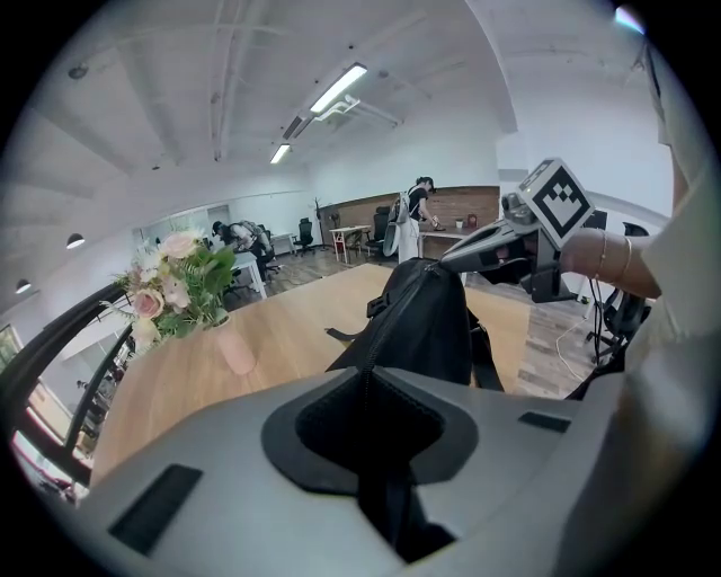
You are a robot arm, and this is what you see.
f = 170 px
Q1. Quick one: depth of the spot at pixel [429, 170]?
a: 1.09 metres b: 2.48 metres c: 1.65 metres d: 0.72 metres
A1. b

Q2. Tell me how far into the scene the spot at pixel [222, 170] sits, measured from the camera.
a: 0.96 metres b: 3.41 metres c: 6.44 metres d: 1.81 metres
A2. b

Q3. Work out how far the spot at pixel [499, 179] is from the camera's viewpoint.
a: 1.69 metres b: 1.07 metres c: 0.68 metres
A3. a

Q4. How far is the spot at pixel [225, 193] from where the picture was taken?
a: 3.70 metres b: 0.92 metres c: 0.46 metres d: 1.85 metres
A4. a

Q5. Could you estimate how far the spot at pixel [471, 145] is from the camera?
a: 1.15 metres b: 1.83 metres
A5. b

